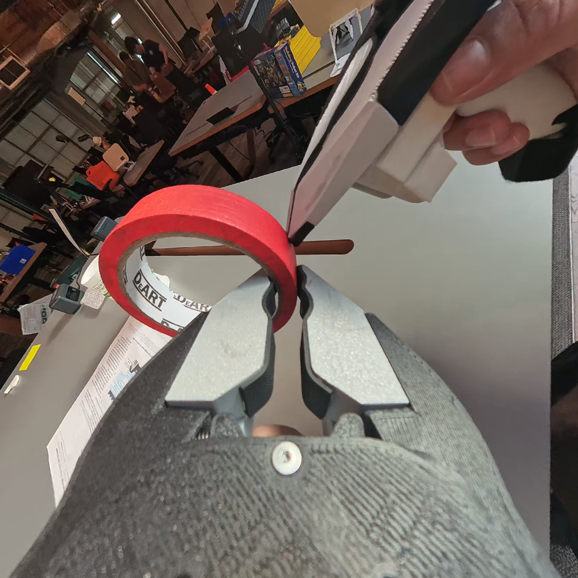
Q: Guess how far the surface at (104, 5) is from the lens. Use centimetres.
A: 498
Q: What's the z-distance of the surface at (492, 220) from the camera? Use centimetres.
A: 20
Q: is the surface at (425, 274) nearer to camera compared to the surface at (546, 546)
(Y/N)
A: N.
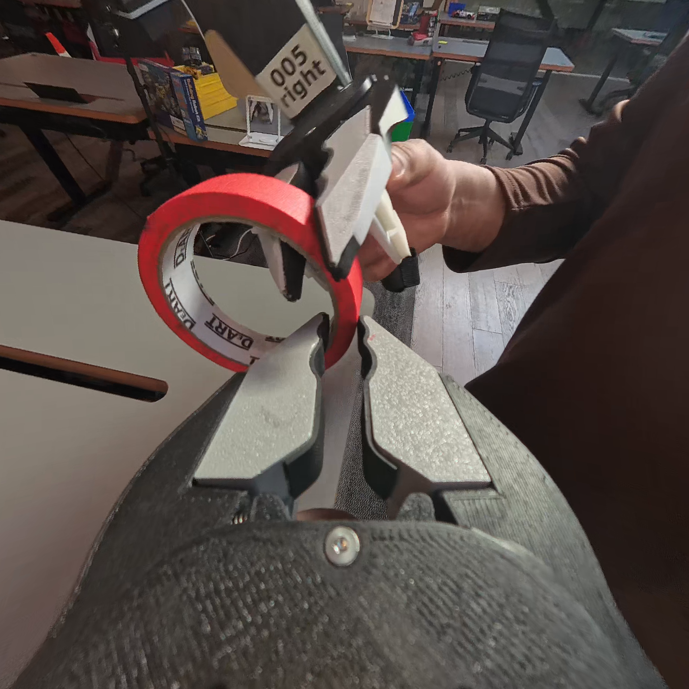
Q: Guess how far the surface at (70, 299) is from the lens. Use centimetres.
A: 29
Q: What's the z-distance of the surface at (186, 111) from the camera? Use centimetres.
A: 123
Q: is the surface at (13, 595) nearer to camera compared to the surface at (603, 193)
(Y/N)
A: Y.
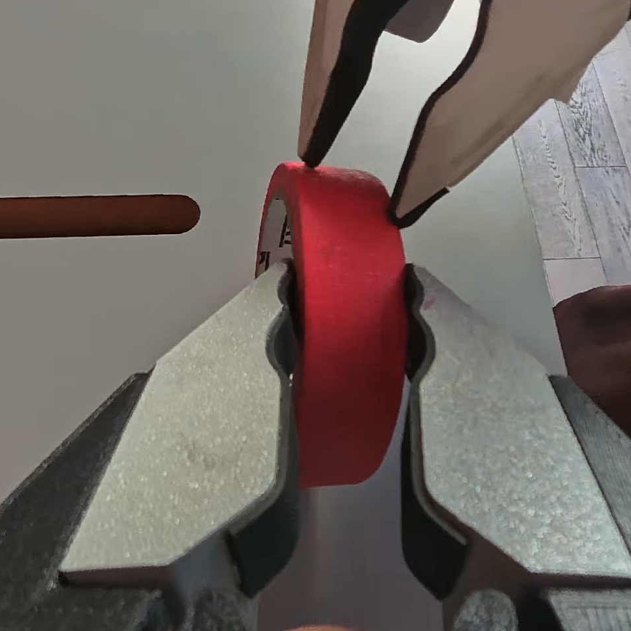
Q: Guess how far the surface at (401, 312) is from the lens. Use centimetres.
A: 13
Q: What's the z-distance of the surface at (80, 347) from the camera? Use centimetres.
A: 22
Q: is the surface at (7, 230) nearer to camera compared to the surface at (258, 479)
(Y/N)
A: N.
